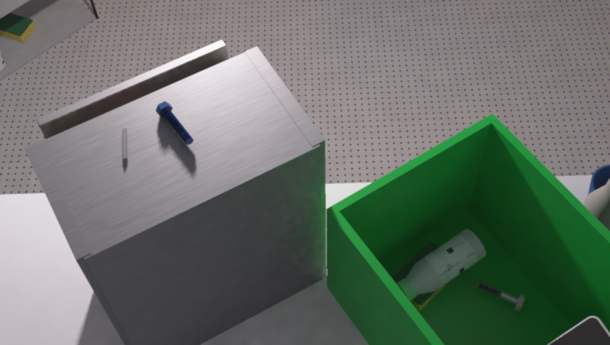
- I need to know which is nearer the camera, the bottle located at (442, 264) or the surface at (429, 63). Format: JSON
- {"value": "bottle located at (442, 264)"}
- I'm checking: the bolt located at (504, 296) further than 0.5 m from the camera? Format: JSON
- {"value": true}
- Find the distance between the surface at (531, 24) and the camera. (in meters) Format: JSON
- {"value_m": 2.603}
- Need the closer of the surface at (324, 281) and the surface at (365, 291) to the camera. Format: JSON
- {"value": "surface at (365, 291)"}
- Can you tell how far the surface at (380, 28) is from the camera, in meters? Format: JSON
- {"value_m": 2.612}
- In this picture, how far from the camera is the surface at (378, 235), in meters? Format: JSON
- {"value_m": 1.099}
